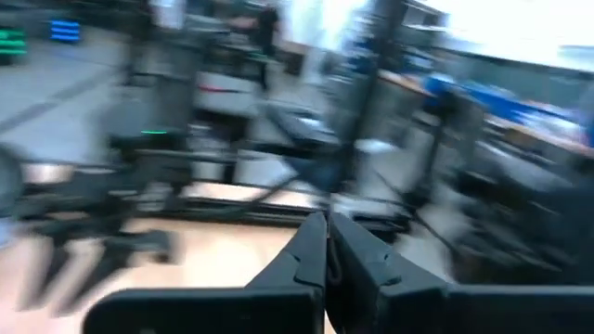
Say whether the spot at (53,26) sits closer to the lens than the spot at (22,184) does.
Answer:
no
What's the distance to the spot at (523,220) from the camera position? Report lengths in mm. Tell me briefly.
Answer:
Somewhere near 518 mm.
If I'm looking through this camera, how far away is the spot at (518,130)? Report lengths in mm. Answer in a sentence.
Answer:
The depth is 2731 mm.
